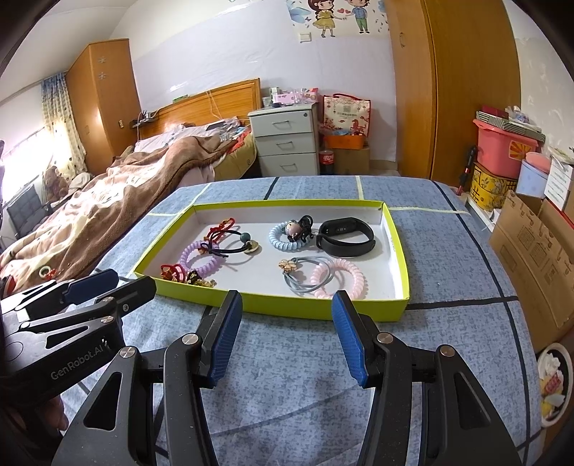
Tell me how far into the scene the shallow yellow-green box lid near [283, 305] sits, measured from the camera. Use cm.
16.9
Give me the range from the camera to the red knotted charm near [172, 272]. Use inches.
8.9
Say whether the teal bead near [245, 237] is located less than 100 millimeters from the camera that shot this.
No
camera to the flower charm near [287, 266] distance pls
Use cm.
21.2
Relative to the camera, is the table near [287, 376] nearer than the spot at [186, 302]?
Yes
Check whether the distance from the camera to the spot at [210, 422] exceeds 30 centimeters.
No
